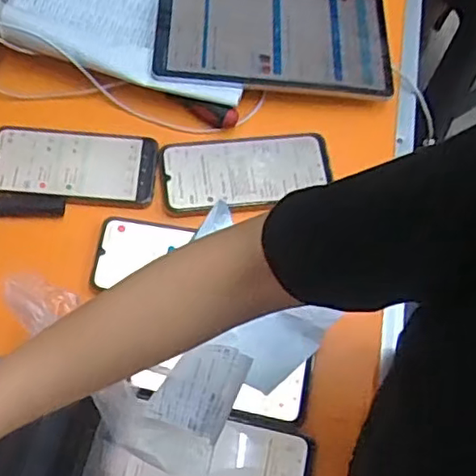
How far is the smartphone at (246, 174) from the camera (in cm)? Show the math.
Opposite edges: (162, 180), (329, 167)
Real size across the view: about 16.8 cm
Size in pixels = sqrt((329 - 162)^2 + (180 - 167)^2) = 168 px
Focal length: about 610 px
Depth = focal length * real size / size in pixels = 610 * 16.8 / 168 = 61.0 cm
